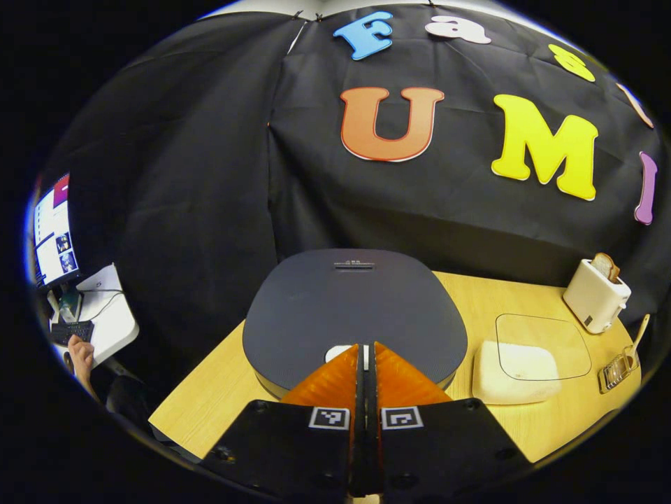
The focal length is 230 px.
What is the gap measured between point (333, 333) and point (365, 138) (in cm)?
59.4

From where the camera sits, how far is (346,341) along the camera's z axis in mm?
149

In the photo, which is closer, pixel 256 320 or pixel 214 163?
pixel 256 320

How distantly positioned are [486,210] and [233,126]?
2.762 ft

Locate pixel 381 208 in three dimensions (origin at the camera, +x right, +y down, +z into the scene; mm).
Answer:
(127, -136, 595)

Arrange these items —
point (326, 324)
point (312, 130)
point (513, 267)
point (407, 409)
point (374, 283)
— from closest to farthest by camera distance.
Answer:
point (407, 409) < point (326, 324) < point (374, 283) < point (513, 267) < point (312, 130)

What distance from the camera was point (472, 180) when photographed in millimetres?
450

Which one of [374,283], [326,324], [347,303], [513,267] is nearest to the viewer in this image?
[326,324]

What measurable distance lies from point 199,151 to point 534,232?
103.5 cm

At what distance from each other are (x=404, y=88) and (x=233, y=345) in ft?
2.684

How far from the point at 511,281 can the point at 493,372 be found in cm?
43.7

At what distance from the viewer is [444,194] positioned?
50.1 cm

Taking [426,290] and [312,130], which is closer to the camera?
[426,290]

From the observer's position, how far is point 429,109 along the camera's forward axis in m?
0.439

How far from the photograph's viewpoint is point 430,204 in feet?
1.730

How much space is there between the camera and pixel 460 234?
1.704ft

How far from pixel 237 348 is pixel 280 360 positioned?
10.77 inches

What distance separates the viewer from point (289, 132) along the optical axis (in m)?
0.633

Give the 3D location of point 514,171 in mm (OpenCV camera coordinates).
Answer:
(426, -232, 375)

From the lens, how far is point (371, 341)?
0.147 m

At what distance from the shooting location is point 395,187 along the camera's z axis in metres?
0.558

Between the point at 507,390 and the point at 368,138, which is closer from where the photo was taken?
the point at 507,390

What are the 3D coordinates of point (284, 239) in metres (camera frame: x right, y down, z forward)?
(-0.197, -0.053, 0.843)
